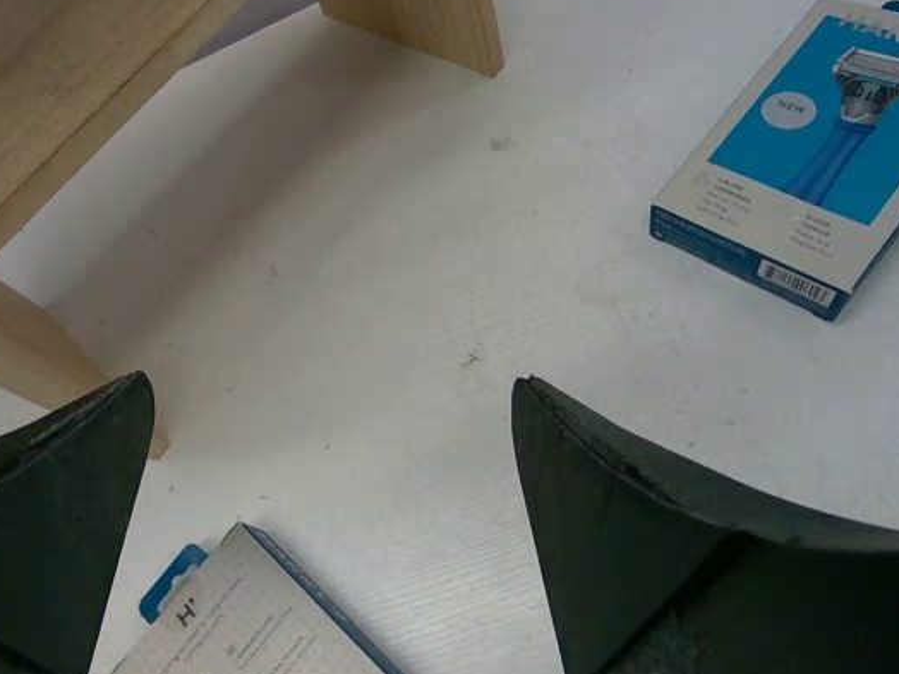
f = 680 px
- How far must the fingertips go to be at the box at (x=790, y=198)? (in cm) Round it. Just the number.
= 34
